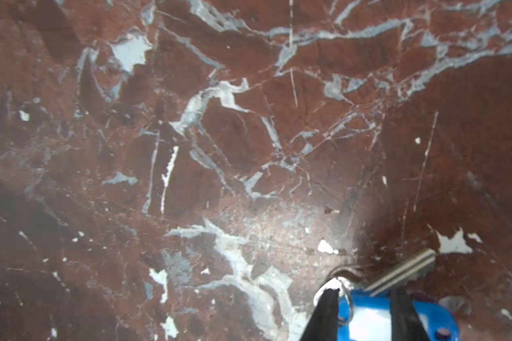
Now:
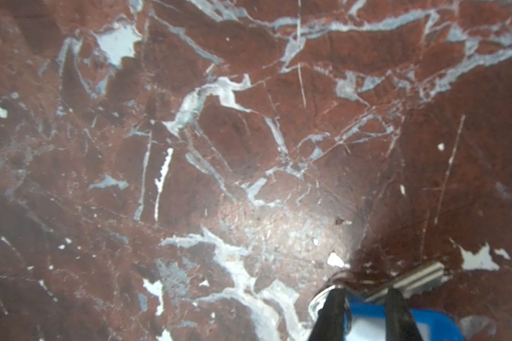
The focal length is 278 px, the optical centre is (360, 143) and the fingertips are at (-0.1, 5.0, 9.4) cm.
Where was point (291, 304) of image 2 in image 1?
[285, 289]
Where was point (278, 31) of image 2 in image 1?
[273, 40]
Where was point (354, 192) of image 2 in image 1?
[341, 183]
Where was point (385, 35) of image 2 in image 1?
[367, 42]
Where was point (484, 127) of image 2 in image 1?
[455, 122]
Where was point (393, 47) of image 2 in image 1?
[373, 52]
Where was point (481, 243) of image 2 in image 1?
[455, 228]
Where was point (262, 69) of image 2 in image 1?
[259, 74]
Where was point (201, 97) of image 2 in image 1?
[204, 99]
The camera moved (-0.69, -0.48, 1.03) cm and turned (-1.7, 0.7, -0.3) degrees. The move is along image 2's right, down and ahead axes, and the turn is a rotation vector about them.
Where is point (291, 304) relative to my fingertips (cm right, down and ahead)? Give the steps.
In image 1: (285, 289)
Lens distortion: small
Corrected for the turn = (285, 289) rotated by (1.7, -0.7, 0.3) degrees = (282, 279)
Disparity in y = 279 - 304 = -25 px
Pixels from centre = 279 - 143 = 136 px
Depth = (focal length · move down - pixels from centre · move ahead) / disparity = (278 · (-0.48) - 136 · 1.03) / (-25) = (-133.44 - 140.08) / (-25) = -273.52 / (-25) = 10.9 cm
Right of the camera ≈ -2.7 cm
Down from the camera ≈ 5.9 cm
Offset = (right, down, depth) - fingertips = (-2.7, 5.9, 10.9) - (-0.1, 5.0, 9.4) = (-2.6, 0.9, 1.5) cm
Between the fingers? maybe
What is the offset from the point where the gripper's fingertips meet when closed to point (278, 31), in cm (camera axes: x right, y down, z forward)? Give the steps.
In image 1: (273, 40)
Lens distortion: small
Corrected for the turn = (273, 40) rotated by (1.7, -0.7, 0.3) degrees = (269, 30)
Disparity in x = 269 - 278 = -9 px, too small to triangulate
Estimated depth ≈ 9.7 cm
Right of the camera ≈ -2.9 cm
Down from the camera ≈ -3.7 cm
Offset = (right, down, depth) - fingertips = (-2.9, -3.7, 9.7) - (-0.1, 5.0, 9.4) = (-2.8, -8.7, 0.3) cm
Between the fingers? no
